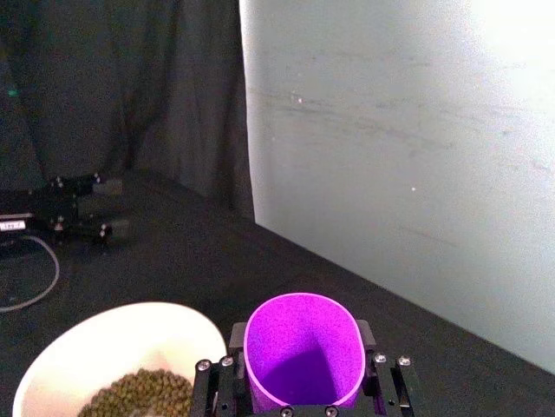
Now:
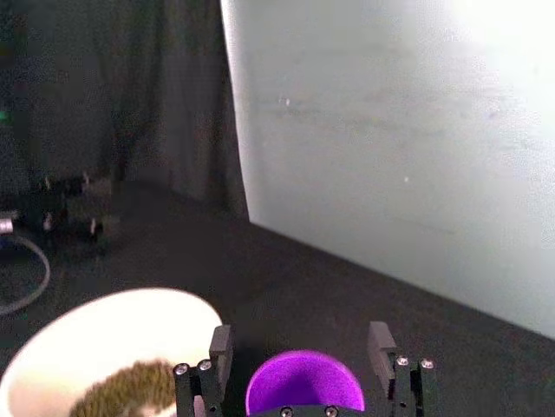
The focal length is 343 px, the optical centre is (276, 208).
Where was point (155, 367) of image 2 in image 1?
[158, 377]
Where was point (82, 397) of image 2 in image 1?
[89, 403]
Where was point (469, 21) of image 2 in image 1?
[489, 35]
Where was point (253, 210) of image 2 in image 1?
[259, 205]
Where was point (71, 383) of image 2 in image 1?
[79, 389]
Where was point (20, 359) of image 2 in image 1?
[32, 370]
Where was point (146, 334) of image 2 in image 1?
[151, 345]
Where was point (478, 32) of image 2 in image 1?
[497, 47]
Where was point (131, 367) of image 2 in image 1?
[135, 374]
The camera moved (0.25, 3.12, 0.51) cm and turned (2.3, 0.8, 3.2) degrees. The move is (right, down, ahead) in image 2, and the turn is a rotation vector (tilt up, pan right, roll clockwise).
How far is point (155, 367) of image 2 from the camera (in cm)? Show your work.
In image 1: (158, 377)
Lens distortion: small
Without the rotation = (158, 377) rotated by (-2.3, -0.8, -3.2) degrees = (160, 402)
Parallax in y = 402 - 367 = 35 px
Pixels from centre = 402 - 208 = 194 px
Depth = (focal length · move down - pixels from centre · move ahead) / parallax = (343 · 3.12 - 194 · 0.51) / 35 = (1070.16 - 98.94) / 35 = 971.22 / 35 = 27.7 cm
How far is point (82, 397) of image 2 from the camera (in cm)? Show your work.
In image 1: (89, 403)
Lens distortion: small
Without the rotation = (89, 403) rotated by (-2.3, -0.8, -3.2) degrees = (90, 434)
Parallax in y = 434 - 397 = 37 px
Pixels from centre = 434 - 208 = 226 px
Depth = (focal length · move down - pixels from centre · move ahead) / parallax = (343 · 3.12 - 226 · 0.51) / 37 = (1070.16 - 115.26) / 37 = 954.9 / 37 = 25.8 cm
